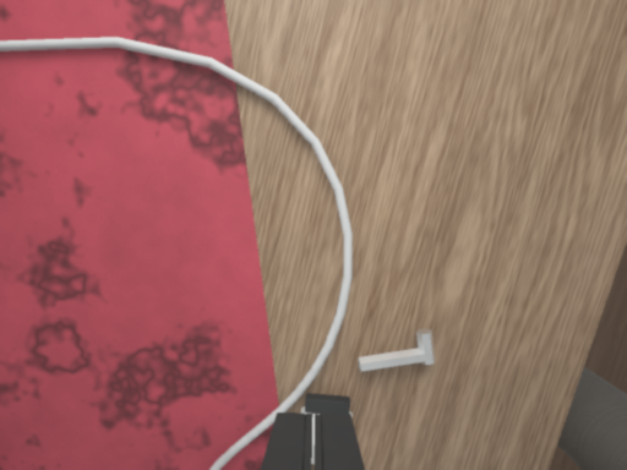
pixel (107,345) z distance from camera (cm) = 24.3
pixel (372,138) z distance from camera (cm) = 23.1
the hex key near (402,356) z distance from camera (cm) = 23.9
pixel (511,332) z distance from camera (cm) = 24.7
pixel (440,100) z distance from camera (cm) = 22.8
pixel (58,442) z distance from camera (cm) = 25.0
